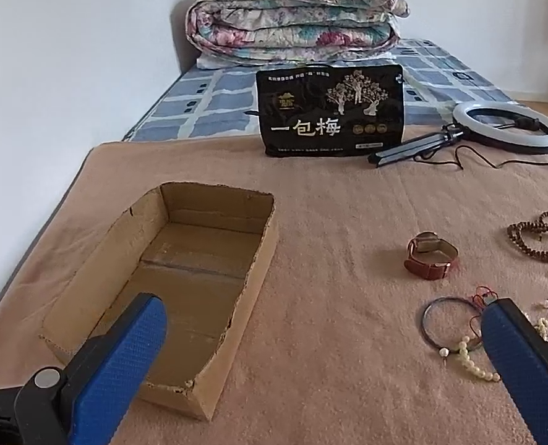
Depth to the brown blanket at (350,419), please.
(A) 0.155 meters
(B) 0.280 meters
B
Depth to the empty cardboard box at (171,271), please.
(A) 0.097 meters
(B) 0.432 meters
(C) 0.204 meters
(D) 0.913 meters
B
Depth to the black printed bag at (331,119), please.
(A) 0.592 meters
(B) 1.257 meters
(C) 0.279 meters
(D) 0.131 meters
A
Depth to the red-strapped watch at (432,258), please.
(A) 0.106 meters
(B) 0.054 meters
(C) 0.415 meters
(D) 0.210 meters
C
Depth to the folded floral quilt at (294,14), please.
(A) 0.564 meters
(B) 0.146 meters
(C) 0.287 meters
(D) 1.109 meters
D
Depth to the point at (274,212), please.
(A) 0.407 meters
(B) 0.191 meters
A
